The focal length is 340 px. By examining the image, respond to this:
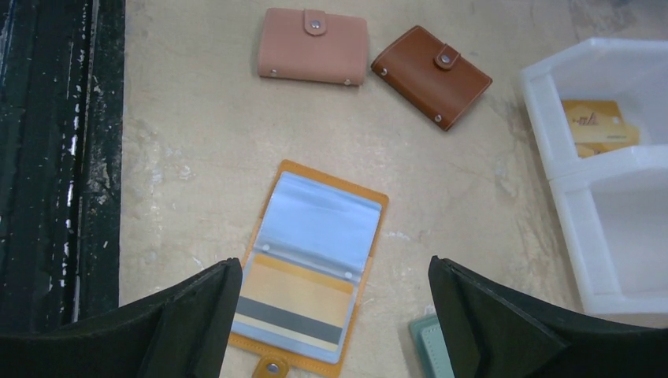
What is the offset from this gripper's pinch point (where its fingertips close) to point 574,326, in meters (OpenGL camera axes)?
(0.050, 0.009, 0.078)

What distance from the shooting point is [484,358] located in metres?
0.095

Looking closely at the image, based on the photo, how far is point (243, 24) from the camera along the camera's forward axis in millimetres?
359

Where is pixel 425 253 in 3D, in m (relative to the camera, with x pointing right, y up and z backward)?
(0.078, -0.055, -0.310)

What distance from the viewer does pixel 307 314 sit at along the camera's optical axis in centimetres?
27.0

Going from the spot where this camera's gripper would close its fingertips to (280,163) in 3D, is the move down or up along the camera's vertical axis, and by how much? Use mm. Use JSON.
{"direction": "up", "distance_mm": 63}

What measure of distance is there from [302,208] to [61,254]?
0.191m

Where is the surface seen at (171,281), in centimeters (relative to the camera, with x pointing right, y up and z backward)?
(-13.5, -7.1, -27.3)

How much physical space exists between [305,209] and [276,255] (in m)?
0.046

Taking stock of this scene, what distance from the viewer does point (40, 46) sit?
12.37 inches

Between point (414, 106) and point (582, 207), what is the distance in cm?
18.1

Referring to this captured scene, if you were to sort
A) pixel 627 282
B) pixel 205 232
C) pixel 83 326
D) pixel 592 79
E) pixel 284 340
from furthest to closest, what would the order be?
pixel 592 79 > pixel 627 282 > pixel 205 232 > pixel 284 340 > pixel 83 326

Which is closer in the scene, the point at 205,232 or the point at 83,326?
the point at 83,326

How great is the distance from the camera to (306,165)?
1.049 feet

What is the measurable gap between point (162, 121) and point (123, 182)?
6.5cm

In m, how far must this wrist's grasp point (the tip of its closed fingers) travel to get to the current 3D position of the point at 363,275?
0.156

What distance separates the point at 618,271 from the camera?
330 mm

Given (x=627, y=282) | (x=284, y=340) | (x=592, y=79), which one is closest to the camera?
(x=284, y=340)

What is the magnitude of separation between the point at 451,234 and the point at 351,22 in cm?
23.7

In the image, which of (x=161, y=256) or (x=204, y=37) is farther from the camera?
(x=204, y=37)

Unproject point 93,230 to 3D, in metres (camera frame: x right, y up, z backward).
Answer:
(-0.207, -0.031, -0.284)

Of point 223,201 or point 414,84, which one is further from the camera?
point 414,84

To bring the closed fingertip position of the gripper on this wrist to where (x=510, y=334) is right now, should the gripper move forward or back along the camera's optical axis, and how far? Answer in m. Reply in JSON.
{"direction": "back", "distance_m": 0.066}

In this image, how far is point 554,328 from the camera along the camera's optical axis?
69mm

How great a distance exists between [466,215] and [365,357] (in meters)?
0.159

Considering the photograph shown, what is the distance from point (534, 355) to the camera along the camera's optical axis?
2.79 inches

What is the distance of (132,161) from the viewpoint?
298mm
